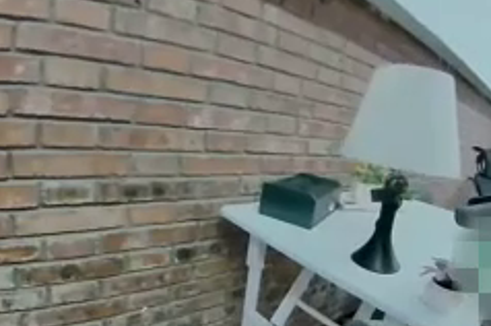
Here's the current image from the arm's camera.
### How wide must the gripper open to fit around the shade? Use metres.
About 0.166 metres.

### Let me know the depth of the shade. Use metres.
About 0.470 metres.

